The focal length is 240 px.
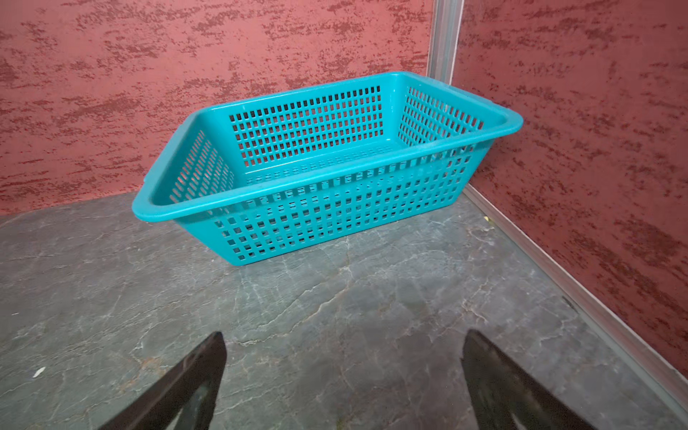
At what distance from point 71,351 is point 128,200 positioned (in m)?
0.25

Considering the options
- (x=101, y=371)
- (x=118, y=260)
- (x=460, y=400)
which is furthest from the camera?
(x=118, y=260)

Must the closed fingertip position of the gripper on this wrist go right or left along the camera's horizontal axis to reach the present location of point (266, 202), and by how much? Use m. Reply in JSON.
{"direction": "left", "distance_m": 0.061}

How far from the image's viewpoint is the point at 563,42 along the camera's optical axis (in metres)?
0.24

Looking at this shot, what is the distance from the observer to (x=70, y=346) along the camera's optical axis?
0.710ft

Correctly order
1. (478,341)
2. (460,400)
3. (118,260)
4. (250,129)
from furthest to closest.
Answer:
1. (250,129)
2. (118,260)
3. (460,400)
4. (478,341)

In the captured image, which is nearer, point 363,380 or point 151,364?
point 363,380

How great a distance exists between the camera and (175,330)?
218 millimetres

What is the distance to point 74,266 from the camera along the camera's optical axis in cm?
29.3

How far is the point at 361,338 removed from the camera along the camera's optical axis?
19.7 centimetres

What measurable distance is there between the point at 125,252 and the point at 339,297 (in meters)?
0.28

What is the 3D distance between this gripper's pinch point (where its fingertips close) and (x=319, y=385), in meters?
0.11

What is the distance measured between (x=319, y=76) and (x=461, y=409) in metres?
0.42

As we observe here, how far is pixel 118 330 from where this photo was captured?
224mm

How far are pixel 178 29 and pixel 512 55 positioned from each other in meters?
0.43

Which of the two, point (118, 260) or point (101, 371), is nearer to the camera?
point (101, 371)

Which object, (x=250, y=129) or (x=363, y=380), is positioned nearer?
(x=363, y=380)

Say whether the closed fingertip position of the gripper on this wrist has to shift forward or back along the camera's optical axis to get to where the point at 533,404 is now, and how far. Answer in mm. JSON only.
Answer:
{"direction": "back", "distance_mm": 33}

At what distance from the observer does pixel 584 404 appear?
153 millimetres

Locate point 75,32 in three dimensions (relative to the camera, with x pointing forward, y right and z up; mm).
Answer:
(312, -342, 213)

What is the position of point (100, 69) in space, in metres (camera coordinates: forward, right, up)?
(0.337, -0.335, 0.183)

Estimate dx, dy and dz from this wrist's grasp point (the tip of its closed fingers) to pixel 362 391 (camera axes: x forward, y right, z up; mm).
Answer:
(76, 17, -70)

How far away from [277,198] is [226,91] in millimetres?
274

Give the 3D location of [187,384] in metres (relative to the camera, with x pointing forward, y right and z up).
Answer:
(0.073, -0.046, -0.050)

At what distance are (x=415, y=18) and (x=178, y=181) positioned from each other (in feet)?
1.33

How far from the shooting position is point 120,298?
0.822ft

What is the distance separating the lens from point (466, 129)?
285mm
